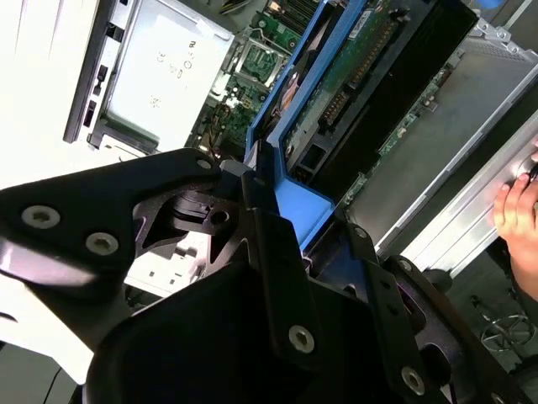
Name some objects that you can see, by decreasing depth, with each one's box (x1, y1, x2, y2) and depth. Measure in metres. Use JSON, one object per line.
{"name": "green circuit board", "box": [212, 76, 268, 147], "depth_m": 0.435}
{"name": "green circuit board", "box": [251, 13, 301, 53], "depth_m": 0.404}
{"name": "green circuit board", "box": [284, 0, 398, 151], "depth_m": 0.121}

